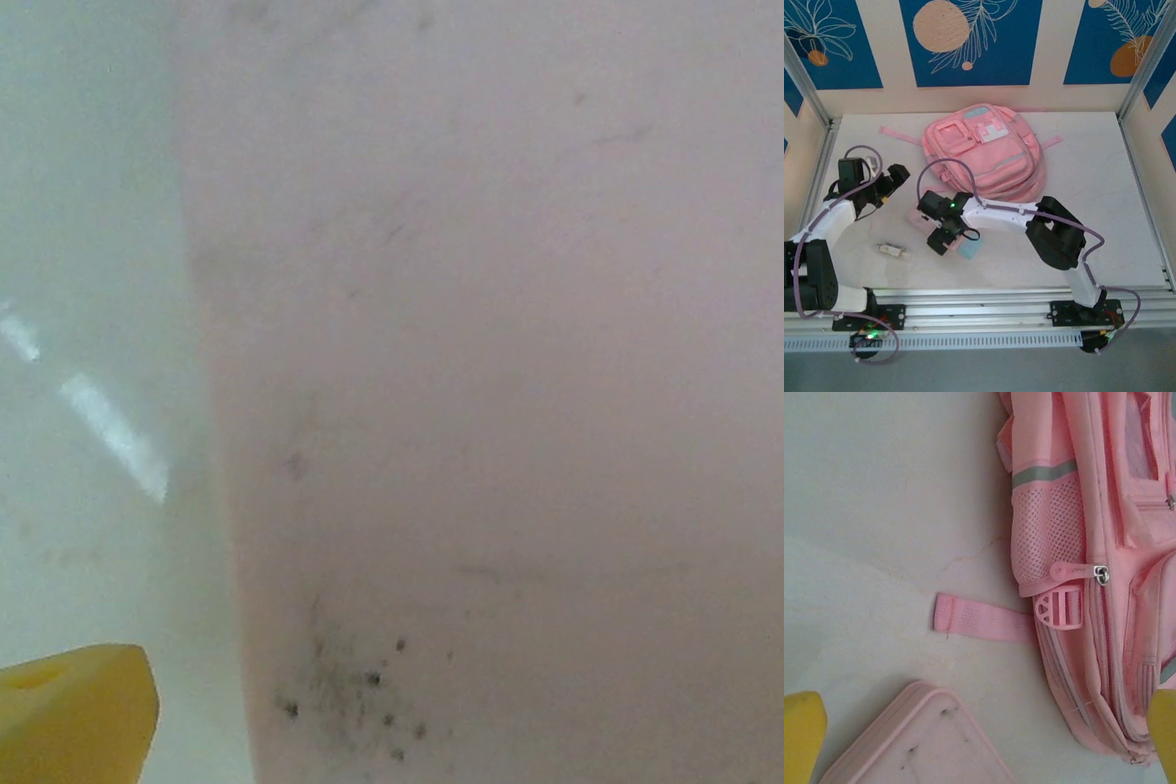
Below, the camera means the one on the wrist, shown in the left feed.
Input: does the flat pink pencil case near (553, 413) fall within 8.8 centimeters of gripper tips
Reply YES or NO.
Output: YES
